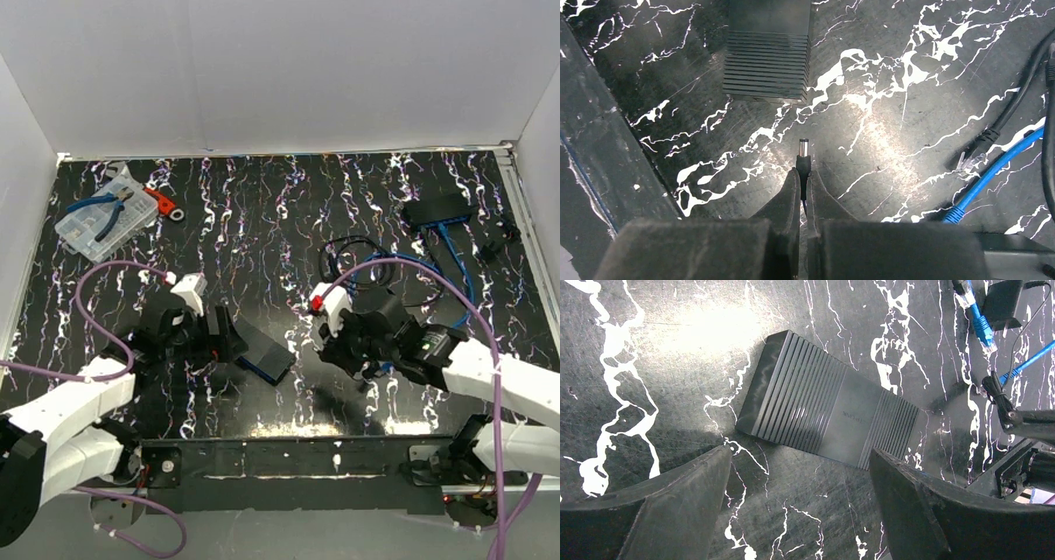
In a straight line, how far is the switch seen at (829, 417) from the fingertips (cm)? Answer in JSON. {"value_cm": 3.5}
